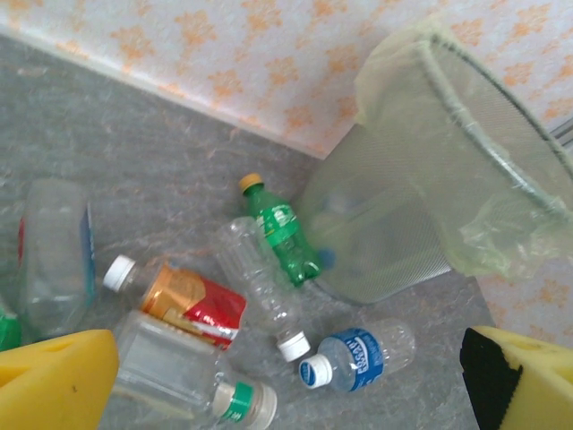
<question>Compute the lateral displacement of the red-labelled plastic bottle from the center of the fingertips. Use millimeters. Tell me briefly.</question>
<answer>Something like 89 mm left.</answer>
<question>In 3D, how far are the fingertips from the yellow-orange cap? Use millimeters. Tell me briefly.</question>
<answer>About 387 mm from the yellow-orange cap.</answer>
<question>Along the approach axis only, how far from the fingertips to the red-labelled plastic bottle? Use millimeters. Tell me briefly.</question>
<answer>182 mm along the approach axis.</answer>
